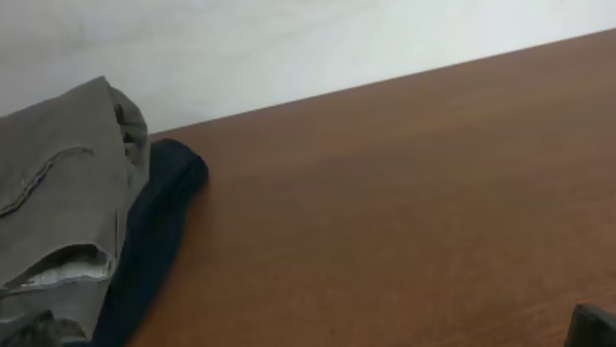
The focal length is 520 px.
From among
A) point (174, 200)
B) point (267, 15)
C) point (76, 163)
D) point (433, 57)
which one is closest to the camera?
point (76, 163)

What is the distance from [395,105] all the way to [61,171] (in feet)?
1.16

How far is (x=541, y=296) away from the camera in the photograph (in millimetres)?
318

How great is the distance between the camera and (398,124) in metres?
0.54

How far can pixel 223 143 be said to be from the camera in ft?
1.87

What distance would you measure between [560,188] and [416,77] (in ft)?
0.88

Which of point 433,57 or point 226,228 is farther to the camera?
point 433,57

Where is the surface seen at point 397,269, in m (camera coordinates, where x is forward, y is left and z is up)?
(0.361, -0.062, -0.065)

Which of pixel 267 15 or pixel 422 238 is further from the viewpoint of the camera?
pixel 267 15

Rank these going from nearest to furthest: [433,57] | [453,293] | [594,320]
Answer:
[594,320] → [453,293] → [433,57]

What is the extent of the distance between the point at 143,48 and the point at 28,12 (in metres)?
0.12

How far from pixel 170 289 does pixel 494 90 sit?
1.304ft

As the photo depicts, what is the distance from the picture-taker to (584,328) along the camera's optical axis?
0.293ft

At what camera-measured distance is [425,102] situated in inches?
22.58

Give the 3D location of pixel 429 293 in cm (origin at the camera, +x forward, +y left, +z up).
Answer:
(33.7, -7.8, -7.7)

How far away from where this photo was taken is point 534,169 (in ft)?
1.41

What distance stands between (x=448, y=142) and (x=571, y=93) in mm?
154

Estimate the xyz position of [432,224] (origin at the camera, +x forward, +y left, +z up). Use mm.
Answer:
(395, -94, -38)

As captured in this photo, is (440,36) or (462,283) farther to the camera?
(440,36)

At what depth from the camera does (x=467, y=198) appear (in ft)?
1.36

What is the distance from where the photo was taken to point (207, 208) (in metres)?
0.47

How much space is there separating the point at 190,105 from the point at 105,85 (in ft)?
0.54

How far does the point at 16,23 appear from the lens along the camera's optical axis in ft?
1.79
